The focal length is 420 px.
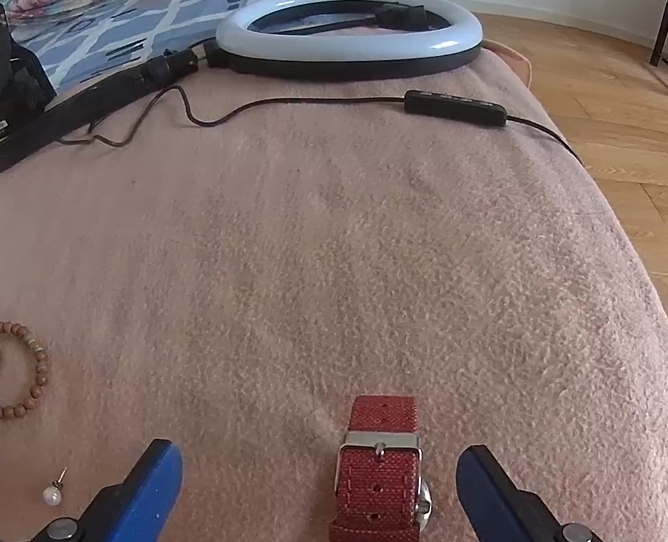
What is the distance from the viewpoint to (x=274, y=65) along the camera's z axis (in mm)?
303

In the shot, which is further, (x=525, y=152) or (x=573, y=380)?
(x=525, y=152)

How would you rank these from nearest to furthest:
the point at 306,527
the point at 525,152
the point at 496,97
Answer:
the point at 306,527
the point at 525,152
the point at 496,97

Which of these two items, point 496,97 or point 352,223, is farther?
point 496,97

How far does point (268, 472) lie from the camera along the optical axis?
138mm

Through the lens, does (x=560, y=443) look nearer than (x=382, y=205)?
Yes

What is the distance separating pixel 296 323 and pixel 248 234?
59mm

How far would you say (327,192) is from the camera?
0.732 ft

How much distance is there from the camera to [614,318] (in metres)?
0.167

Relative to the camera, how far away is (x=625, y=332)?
16.2 cm

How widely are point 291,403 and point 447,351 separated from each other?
65 millimetres

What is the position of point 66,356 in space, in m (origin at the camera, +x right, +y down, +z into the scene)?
(-0.131, 0.038, 0.173)

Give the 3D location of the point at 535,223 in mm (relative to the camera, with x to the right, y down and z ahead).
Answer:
(105, -28, 202)

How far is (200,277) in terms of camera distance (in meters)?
0.194

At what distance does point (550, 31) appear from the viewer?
121.1 centimetres

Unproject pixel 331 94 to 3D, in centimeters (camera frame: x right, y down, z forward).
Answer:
(-0.1, -13.0, 29.0)

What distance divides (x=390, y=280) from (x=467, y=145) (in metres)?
0.116

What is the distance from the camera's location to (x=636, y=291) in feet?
0.594

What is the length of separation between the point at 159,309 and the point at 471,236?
153 millimetres

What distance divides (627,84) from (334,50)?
1237mm

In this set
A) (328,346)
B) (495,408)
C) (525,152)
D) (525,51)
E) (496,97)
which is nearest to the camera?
(495,408)

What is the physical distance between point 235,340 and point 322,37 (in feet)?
0.785

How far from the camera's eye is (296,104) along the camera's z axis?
0.284m
